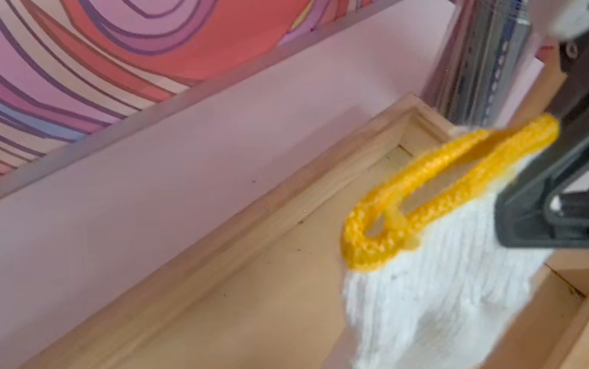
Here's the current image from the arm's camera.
At what distance from the camera does the glove seen at (x=423, y=295) appear?
A) 15.8 cm
B) 32.2 cm
A
depth of the surface at (x=464, y=283)
A) 41.1 cm
B) 16.2 cm
C) 65.5 cm
D) 25.8 cm
B
From this vantage point, how far off is the surface at (x=269, y=306)?
A) 38.4 cm
B) 24.9 cm
A
what depth is the surface at (x=514, y=273) at
A) 16.6 cm
B) 8.6 cm
A
I'd like the distance from the camera to the surface at (x=2, y=276).
A) 18.6 cm
B) 37.3 cm
C) 26.4 cm
B
Please identify which of the surface at (x=206, y=162) and the surface at (x=506, y=199) is nearest the camera.
A) the surface at (x=206, y=162)
B) the surface at (x=506, y=199)
B
Estimate the distance from the camera to the surface at (x=233, y=144).
A) 16.2 cm
B) 28.2 cm
C) 48.9 cm
D) 9.4 cm
C
